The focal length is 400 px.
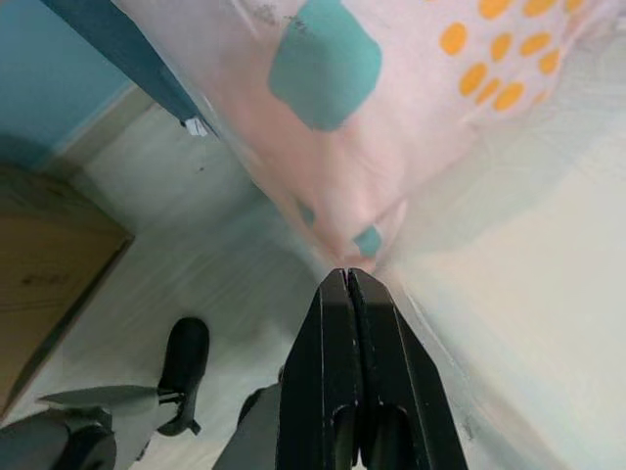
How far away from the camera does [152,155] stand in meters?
0.74

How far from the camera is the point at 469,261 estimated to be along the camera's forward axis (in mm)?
234

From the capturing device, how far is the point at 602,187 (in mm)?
231

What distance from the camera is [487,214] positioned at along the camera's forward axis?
9.24 inches

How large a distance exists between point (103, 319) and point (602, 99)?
29.27 inches

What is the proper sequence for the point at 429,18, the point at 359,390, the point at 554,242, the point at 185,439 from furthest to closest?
1. the point at 185,439
2. the point at 554,242
3. the point at 429,18
4. the point at 359,390

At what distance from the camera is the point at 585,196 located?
0.759ft

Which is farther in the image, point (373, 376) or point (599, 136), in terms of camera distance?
point (599, 136)

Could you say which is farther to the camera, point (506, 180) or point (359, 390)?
point (506, 180)

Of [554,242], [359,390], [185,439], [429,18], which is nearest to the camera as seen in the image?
[359,390]

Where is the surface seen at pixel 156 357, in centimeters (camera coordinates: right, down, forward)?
(-26.8, 21.5, 66.8)

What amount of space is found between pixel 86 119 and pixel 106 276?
0.928 feet

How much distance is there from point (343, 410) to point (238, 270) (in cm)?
63.6

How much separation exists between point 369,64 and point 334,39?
0.02m

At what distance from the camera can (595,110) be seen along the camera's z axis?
238mm

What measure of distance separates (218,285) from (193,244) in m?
0.09

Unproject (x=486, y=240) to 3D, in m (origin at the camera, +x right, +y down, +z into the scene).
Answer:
(0.101, 0.006, 0.234)

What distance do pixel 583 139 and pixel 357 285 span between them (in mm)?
219

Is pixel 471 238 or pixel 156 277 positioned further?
pixel 156 277

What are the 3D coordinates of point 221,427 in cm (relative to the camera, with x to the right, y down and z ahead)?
(-15.2, 32.0, 64.4)

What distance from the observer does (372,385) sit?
0.07m

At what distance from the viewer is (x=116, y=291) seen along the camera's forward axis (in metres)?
0.70

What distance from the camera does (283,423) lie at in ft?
0.20
